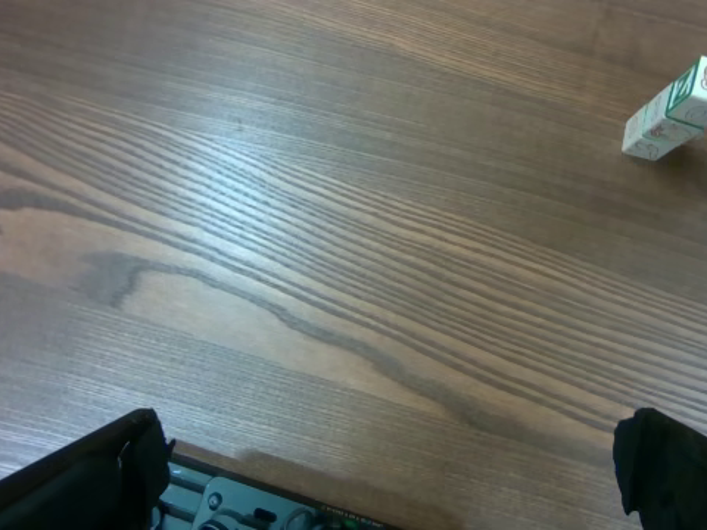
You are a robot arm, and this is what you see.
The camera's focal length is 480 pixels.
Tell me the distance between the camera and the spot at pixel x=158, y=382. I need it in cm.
37.1 centimetres

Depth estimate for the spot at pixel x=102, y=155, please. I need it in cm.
40.4 centimetres

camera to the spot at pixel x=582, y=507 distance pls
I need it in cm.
32.9 centimetres

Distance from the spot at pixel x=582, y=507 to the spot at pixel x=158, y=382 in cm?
32.5 centimetres

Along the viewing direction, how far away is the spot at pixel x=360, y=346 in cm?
36.2 centimetres

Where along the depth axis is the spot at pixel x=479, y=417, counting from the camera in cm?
34.6 centimetres

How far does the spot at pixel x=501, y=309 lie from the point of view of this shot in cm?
35.7 centimetres

